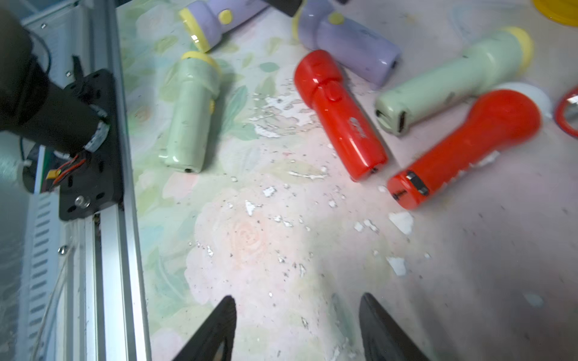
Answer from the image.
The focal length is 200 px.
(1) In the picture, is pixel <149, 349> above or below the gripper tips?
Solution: below
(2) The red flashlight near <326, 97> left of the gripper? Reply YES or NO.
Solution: NO
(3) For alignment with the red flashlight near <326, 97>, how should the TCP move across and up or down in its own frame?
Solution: 3.0cm to the right, then 7.4cm up
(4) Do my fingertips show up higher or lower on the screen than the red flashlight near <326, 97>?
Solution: lower
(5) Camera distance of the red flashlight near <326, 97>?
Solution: 18.3cm
